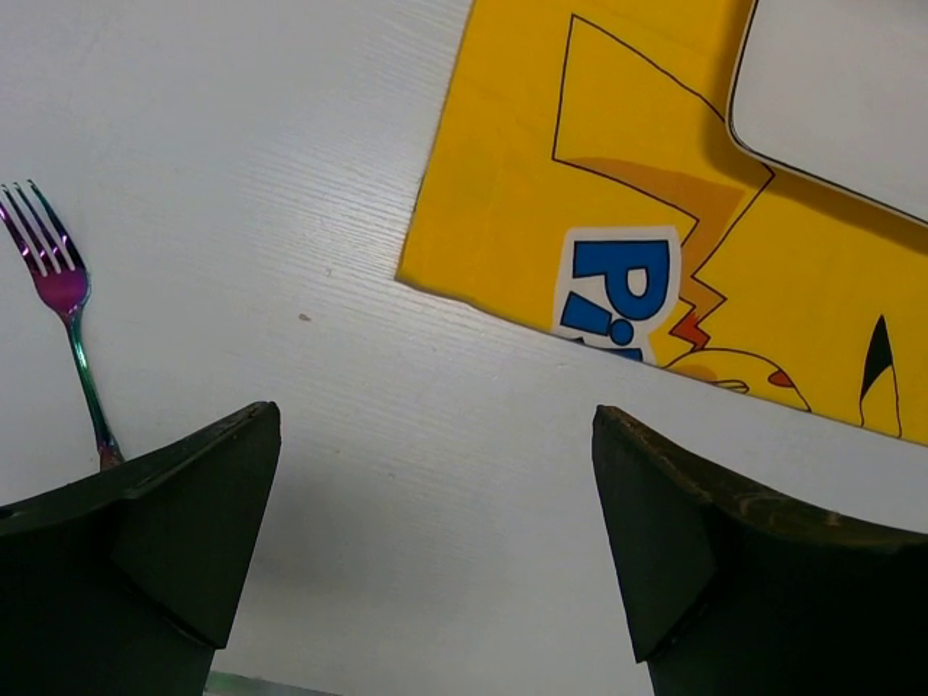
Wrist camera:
The side-to-side move that centers the gripper on the white plate @ column 830, row 93 is 25 centimeters to the right.
The side-to-side move that centers the gripper on the fork is 21 centimeters to the left.
The axial distance from the jaws to the white plate @ column 830, row 93 is 29 centimeters.
